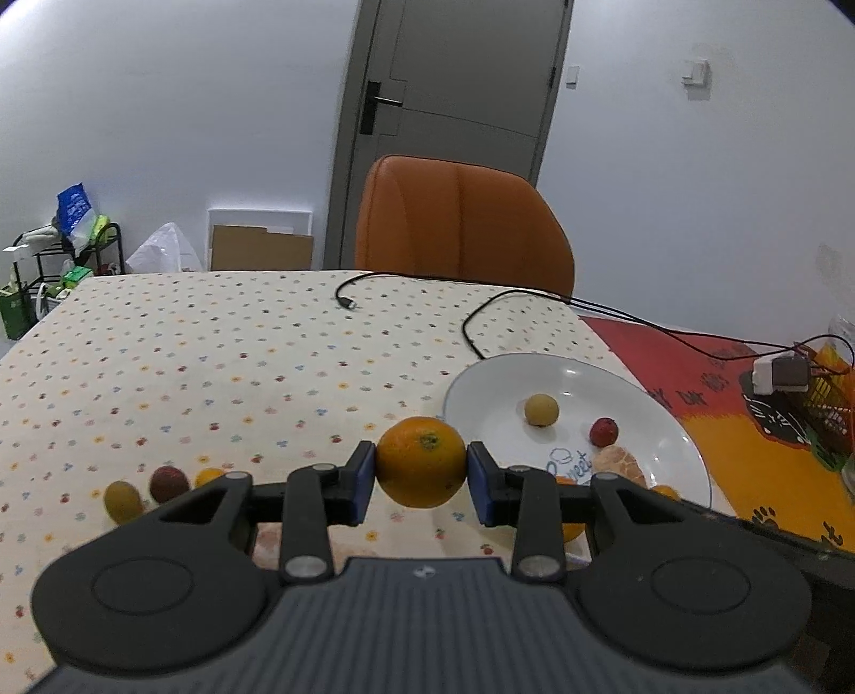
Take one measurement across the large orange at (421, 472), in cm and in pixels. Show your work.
Actual size ≈ 3.3 cm
Endpoints: (421, 416), (421, 507)
Apparent size = 507 - 416 = 91 px
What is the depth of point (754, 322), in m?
0.66
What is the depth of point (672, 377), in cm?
44.2
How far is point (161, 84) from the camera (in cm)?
108.3
